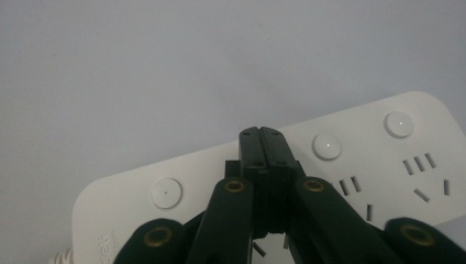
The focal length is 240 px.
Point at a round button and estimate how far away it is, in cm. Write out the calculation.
Position in the image: (325, 144)
Endpoints: (313, 146), (341, 146)
Span in pixels = 341 - 313 = 28 px
Actual span: about 1.4 cm
Depth = focal length * actual span / span in pixels = 240 * 1.4 / 28 = 12.0 cm
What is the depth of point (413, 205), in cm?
11.4
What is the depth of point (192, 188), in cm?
11.6
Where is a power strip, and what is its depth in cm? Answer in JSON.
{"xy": [384, 147], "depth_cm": 12.4}
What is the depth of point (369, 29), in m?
0.187
